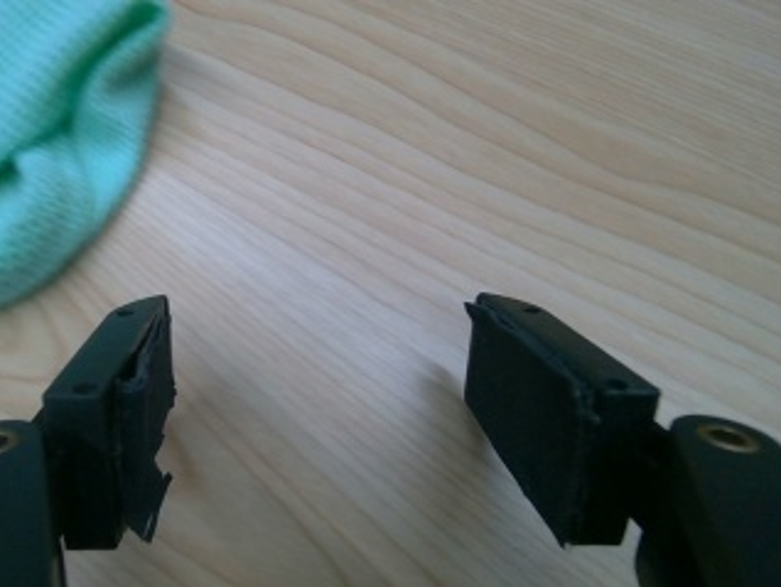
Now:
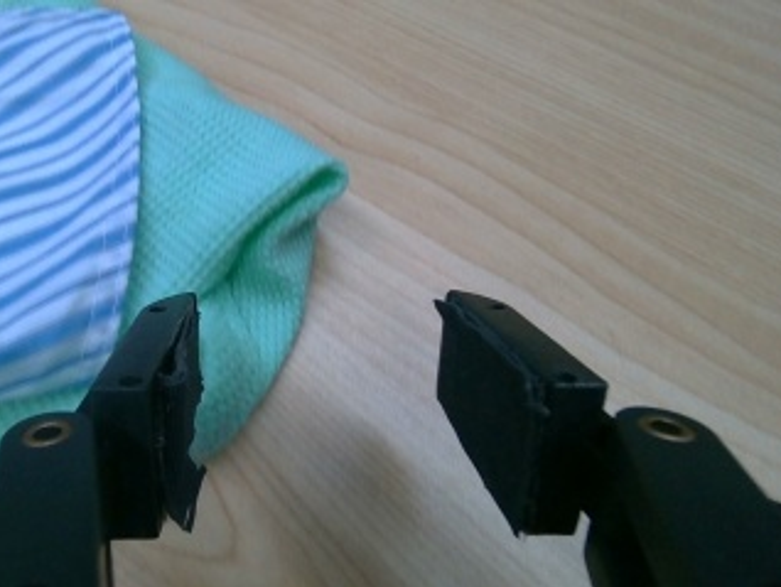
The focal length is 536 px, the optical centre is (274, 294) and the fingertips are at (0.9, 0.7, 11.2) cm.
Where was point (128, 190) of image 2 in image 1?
out of view
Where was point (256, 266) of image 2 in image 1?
[87, 110]
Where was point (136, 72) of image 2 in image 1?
out of view
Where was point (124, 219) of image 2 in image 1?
out of view
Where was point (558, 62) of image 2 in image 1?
out of view
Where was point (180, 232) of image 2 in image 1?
[5, 80]
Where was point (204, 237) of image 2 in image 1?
[28, 82]
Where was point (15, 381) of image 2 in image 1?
out of view
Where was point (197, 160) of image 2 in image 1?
[21, 11]
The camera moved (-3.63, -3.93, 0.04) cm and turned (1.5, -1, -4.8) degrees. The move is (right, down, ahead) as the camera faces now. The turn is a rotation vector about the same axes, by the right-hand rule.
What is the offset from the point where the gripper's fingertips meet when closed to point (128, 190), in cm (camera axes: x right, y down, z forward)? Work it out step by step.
Match in image 1: out of view, so can't triangulate
Depth: about 13.4 cm
Right of the camera = (x - centre x) * depth / focal length = (128 - 274) * 13.4 / 536 = -3.7 cm
Down from the camera = (y - centre y) * depth / focal length = (190 - 294) * 13.4 / 536 = -2.6 cm
From the fingertips = (right, down, depth) - fingertips = (-3.7, -2.6, 13.4) - (0.9, 0.7, 11.2) = (-4.6, -3.3, 2.2) cm
Between the fingers? no
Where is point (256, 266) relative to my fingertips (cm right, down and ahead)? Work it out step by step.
Match in image 1: (87, 110)
Lens distortion: small
With the camera's turn undone = (87, 110) rotated by (-1.5, 1, 4.8) degrees = (114, 112)
Parallax in y = 112 - 266 = -154 px
Pixels from centre = 112 - 294 = -182 px
Depth = (focal length * move down - pixels from centre * move ahead) / parallax = (536 * (-3.93) - (-182) * 0.04) / (-154) = (-2106.48 - (-7.28)) / (-154) = -2099.2 / (-154) = 13.6 cm
Right of the camera = (x - centre x) * depth / focal length = (256 - 274) * 13.6 / 536 = -0.5 cm
Down from the camera = (y - centre y) * depth / focal length = (266 - 294) * 13.6 / 536 = -0.7 cm
From the fingertips = (right, down, depth) - fingertips = (-0.5, -0.7, 13.6) - (0.9, 0.7, 11.2) = (-1.4, -1.4, 2.4) cm
Between the fingers? no
